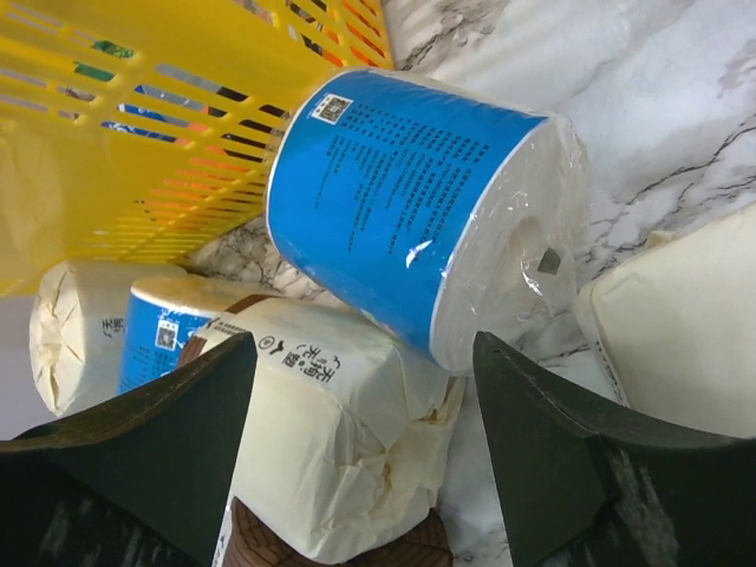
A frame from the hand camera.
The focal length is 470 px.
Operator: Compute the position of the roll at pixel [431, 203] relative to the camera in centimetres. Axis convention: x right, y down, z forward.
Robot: (1.7, -2.8, 15.6)
